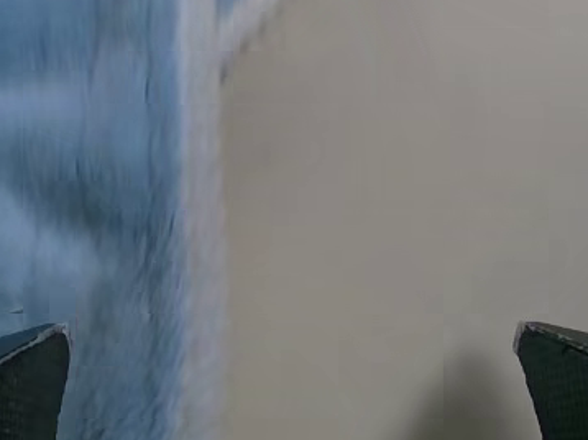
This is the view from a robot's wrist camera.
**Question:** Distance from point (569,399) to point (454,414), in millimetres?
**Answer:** roughly 21 millimetres

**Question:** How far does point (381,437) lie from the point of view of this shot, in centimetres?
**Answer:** roughly 10.1 centimetres

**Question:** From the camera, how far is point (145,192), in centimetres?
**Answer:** roughly 11.1 centimetres

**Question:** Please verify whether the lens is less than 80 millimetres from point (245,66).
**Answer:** no

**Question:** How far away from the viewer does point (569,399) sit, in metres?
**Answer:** roughly 0.088 metres

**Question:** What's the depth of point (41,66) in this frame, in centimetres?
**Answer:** roughly 12.9 centimetres

